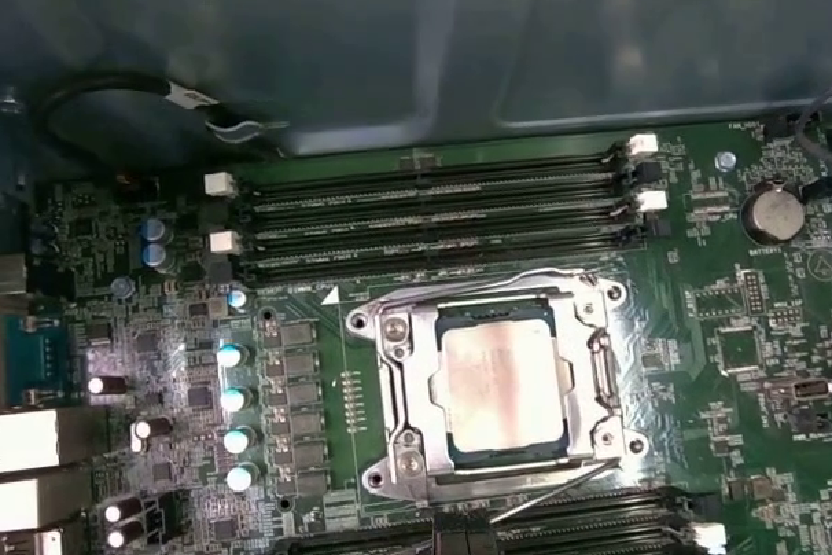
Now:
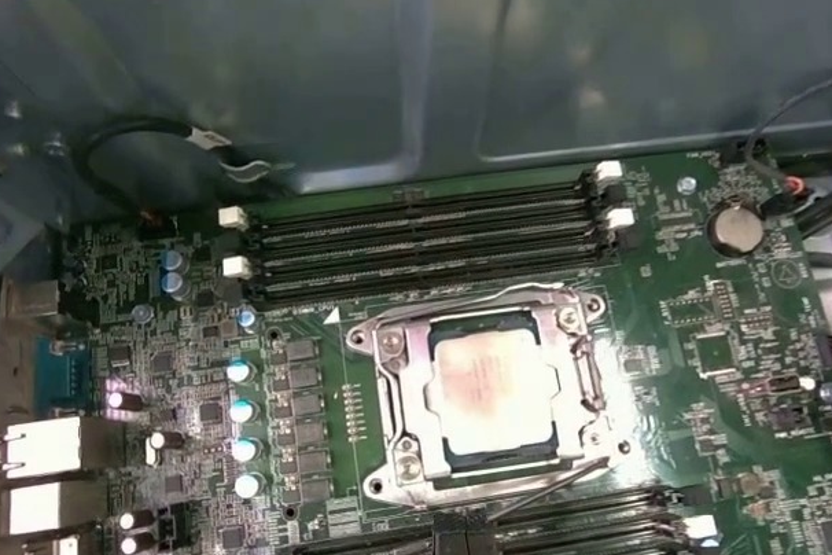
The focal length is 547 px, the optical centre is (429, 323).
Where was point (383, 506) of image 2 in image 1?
[382, 500]
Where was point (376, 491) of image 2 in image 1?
[376, 484]
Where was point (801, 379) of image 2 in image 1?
[829, 385]
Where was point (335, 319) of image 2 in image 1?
[334, 299]
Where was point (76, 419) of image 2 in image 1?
[52, 412]
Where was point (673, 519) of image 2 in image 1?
[682, 525]
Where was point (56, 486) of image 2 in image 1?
[34, 483]
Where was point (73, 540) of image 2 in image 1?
[56, 534]
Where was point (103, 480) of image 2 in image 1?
[87, 466]
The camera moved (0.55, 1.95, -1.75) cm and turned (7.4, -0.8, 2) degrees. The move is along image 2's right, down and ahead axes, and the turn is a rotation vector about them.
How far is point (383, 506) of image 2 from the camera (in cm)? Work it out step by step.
Match in image 1: (382, 500)
Lens distortion: small
Corrected for the turn = (382, 500) rotated by (-7.4, 0.8, -2) degrees = (395, 583)
Disparity in y = 583 - 506 = 77 px
Pixels from centre = 583 - 323 = 260 px
Depth = (focal length · move down - pixels from centre · move ahead) / disparity = (547 · 1.95 - 260 · (-1.75)) / 77 = (1066.65 - (-455)) / 77 = 1521.65 / 77 = 19.8 cm
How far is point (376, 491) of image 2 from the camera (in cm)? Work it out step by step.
Match in image 1: (376, 484)
Lens distortion: small
Corrected for the turn = (376, 484) rotated by (-7.4, 0.8, -2) degrees = (389, 566)
Disparity in y = 566 - 491 = 75 px
Pixels from centre = 566 - 323 = 243 px
Depth = (focal length · move down - pixels from centre · move ahead) / disparity = (547 · 1.95 - 243 · (-1.75)) / 75 = (1066.65 - (-425.25)) / 75 = 1491.9 / 75 = 19.9 cm
